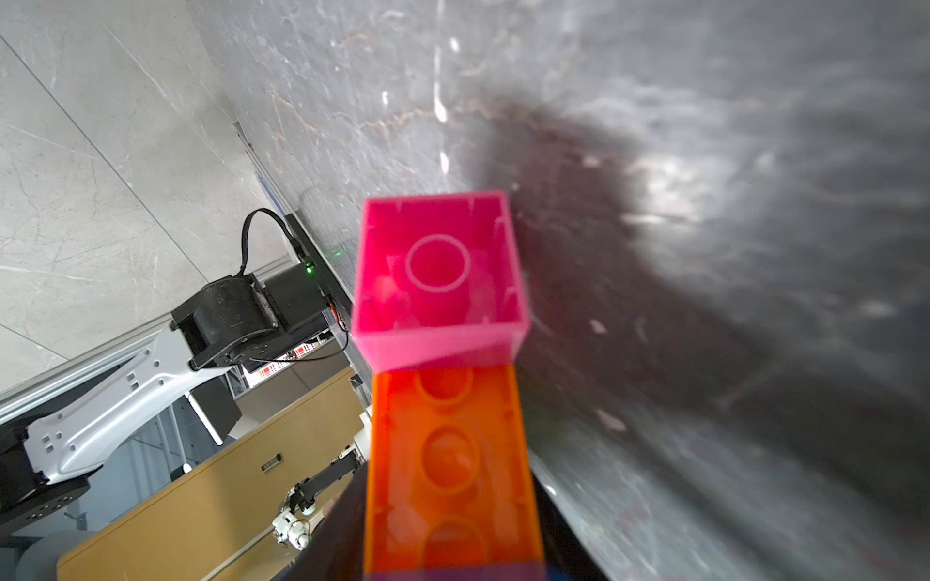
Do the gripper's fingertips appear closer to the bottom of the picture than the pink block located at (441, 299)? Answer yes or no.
Yes.
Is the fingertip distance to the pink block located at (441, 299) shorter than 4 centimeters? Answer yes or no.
no
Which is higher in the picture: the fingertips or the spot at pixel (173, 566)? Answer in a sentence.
In the picture, the fingertips appear higher than the spot at pixel (173, 566).
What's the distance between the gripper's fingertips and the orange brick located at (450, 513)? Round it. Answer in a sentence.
Right now, the orange brick located at (450, 513) is 0.03 meters from the gripper tips.
